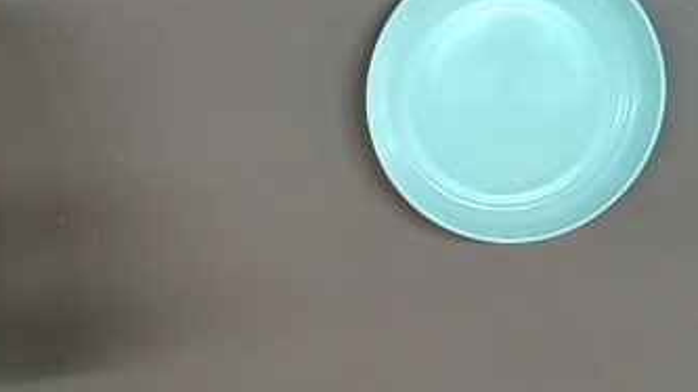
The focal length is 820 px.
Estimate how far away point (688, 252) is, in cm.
57.3
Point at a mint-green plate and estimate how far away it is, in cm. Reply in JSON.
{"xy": [518, 66], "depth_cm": 54.9}
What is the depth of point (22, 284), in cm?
58.3
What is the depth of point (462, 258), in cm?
57.6
